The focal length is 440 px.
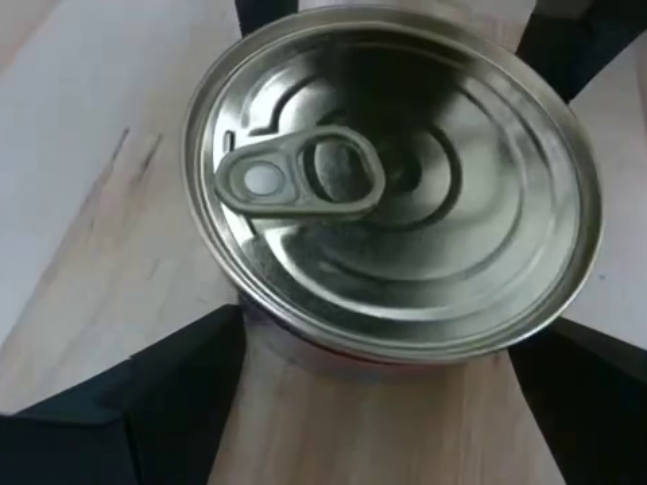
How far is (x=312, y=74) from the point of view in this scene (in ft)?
0.311

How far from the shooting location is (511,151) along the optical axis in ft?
0.294

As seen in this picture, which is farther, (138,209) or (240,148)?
(138,209)

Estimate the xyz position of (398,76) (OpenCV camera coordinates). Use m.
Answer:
(0.017, -0.037, 0.096)

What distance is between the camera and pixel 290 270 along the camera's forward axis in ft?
0.261

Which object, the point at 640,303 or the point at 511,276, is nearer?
the point at 511,276

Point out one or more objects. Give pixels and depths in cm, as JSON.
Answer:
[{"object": "can", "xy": [392, 182], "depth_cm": 8.9}]

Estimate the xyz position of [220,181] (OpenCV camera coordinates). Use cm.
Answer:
(-1.9, -1.1, 8.3)

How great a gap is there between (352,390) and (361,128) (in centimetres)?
6.2

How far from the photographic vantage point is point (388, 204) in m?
0.087

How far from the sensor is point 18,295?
10.9 centimetres

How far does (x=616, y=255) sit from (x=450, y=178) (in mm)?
80

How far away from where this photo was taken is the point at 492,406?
108 mm

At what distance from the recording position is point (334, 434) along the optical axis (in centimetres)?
10.2

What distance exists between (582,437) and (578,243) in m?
0.036

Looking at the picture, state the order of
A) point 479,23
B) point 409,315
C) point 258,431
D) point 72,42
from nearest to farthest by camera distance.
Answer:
point 409,315 < point 258,431 < point 72,42 < point 479,23

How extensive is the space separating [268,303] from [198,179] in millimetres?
28

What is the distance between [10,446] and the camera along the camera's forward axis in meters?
0.040
